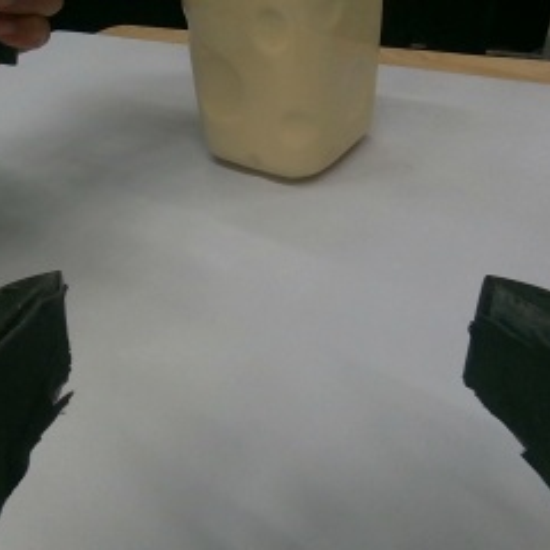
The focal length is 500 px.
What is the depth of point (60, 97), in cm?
43.4
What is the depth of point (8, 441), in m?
0.07
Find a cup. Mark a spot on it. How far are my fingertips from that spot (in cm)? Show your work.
Where the fingertips would meet: at (255, 312), depth ≈ 11.2 cm
Cup: at (283, 79), depth ≈ 23.5 cm
Ahead = object depth - fingertip depth = 23.5 - 11.2 = 12.3 cm
Right of the fingertips ≈ 2.3 cm
Down from the fingertips ≈ -10.2 cm
Straight-line distance = √(ahead² + right² + down²) = √(12.3² + 2.3² + (-10.2)²) = 16.1 cm
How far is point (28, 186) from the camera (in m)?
0.32
